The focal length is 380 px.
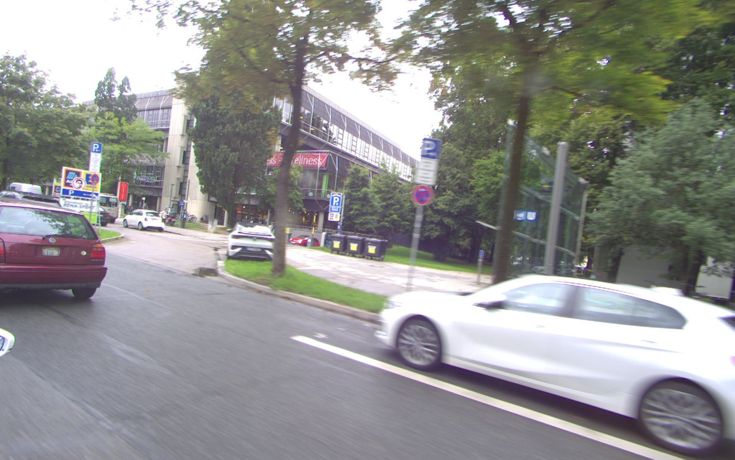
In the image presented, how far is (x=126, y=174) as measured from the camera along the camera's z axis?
49.1 m

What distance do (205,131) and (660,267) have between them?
38.6 m

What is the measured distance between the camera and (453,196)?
3424 cm

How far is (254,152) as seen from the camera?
36.1 metres

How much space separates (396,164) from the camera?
35.8 m

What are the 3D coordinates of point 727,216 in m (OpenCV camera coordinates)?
(13.35, -0.84, 14.09)

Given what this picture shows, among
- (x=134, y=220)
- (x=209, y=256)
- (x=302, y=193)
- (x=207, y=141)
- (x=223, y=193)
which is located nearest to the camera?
(x=209, y=256)

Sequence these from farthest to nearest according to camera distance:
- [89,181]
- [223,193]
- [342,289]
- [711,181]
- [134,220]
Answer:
[223,193] → [134,220] → [89,181] → [711,181] → [342,289]

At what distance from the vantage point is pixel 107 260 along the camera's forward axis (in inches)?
204

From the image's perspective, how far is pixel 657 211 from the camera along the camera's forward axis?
47.4ft

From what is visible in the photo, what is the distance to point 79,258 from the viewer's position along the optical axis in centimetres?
502

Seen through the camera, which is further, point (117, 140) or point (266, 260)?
point (117, 140)

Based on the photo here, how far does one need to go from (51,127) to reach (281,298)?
20.1m

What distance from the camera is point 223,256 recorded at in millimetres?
17159

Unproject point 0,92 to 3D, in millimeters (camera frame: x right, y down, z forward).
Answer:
(-18357, -7048, 18804)

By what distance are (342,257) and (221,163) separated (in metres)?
17.0

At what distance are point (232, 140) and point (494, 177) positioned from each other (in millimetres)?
22702

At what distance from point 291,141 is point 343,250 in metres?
15.3

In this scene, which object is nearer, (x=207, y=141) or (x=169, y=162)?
(x=207, y=141)

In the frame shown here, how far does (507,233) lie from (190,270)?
9.11 m

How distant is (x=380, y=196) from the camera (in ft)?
101

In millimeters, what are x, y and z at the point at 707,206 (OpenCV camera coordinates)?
(12688, -1223, 14159)

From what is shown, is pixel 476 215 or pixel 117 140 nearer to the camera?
pixel 476 215
